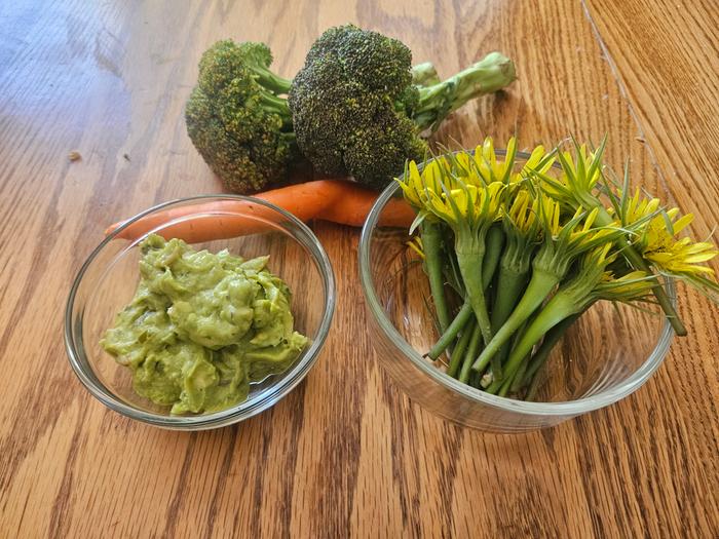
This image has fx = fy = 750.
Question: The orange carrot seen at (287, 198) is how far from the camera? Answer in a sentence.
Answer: The depth of the orange carrot seen at (287, 198) is 15.4 inches.

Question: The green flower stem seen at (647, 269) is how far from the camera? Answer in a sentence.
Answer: The depth of the green flower stem seen at (647, 269) is 11.8 inches.

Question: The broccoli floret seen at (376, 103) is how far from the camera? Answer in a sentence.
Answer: The depth of the broccoli floret seen at (376, 103) is 14.7 inches.

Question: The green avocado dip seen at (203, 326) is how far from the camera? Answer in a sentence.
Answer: The depth of the green avocado dip seen at (203, 326) is 12.3 inches.

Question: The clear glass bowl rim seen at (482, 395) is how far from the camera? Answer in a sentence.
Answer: The depth of the clear glass bowl rim seen at (482, 395) is 11.0 inches.

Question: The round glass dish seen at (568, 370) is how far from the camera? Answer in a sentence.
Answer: The depth of the round glass dish seen at (568, 370) is 13.3 inches.

